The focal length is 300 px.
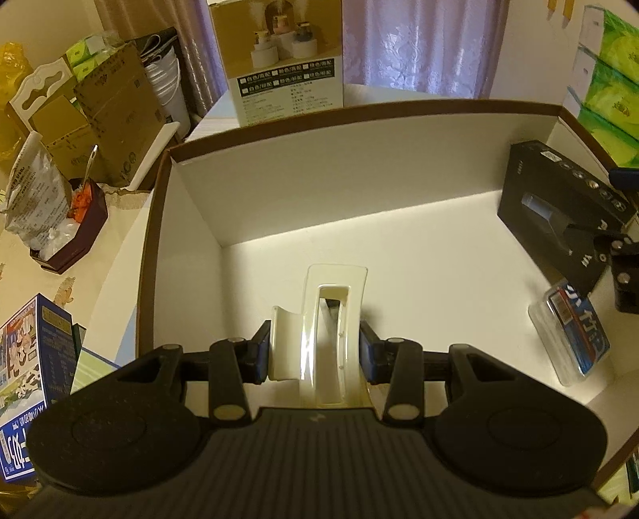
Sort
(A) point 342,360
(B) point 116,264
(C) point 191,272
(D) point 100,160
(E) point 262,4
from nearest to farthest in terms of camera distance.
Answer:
(A) point 342,360, (C) point 191,272, (E) point 262,4, (B) point 116,264, (D) point 100,160

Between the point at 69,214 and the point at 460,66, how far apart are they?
4.939 ft

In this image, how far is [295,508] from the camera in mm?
35

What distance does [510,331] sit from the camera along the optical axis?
202mm

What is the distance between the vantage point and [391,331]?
0.21 meters

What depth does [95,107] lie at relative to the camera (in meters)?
0.61

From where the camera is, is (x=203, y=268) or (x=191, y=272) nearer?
(x=191, y=272)

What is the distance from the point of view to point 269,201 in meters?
0.23

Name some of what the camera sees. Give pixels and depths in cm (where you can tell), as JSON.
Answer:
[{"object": "printed white-and-tan box", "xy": [279, 52], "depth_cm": 25.5}, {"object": "blue card", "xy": [571, 335]}, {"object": "blue box", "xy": [28, 359]}]

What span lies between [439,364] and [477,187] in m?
0.23

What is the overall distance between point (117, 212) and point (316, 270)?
798 millimetres

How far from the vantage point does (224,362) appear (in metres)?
0.08

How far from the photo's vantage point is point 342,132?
18.5 cm

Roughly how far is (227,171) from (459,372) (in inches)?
7.13

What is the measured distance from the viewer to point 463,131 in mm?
199

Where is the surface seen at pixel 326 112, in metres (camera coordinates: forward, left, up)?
(0.172, -0.006, 0.090)

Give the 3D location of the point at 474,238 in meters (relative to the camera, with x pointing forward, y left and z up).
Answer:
(0.249, -0.145, 0.015)

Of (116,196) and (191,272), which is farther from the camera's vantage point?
(116,196)
